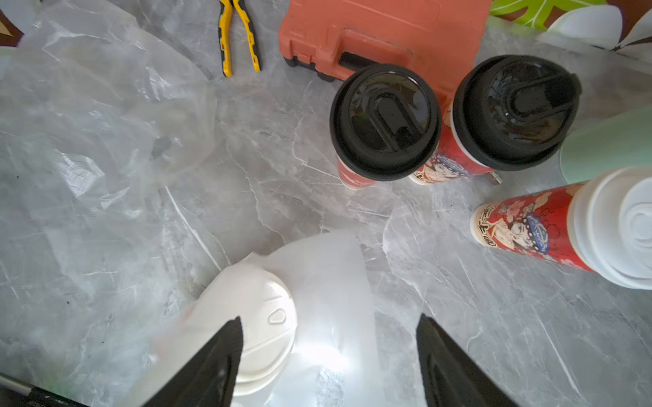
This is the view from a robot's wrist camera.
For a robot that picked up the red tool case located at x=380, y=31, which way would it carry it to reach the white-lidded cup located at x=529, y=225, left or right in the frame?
right
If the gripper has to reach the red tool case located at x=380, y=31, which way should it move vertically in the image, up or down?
up
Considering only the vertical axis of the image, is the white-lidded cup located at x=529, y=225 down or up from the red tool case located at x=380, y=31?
down
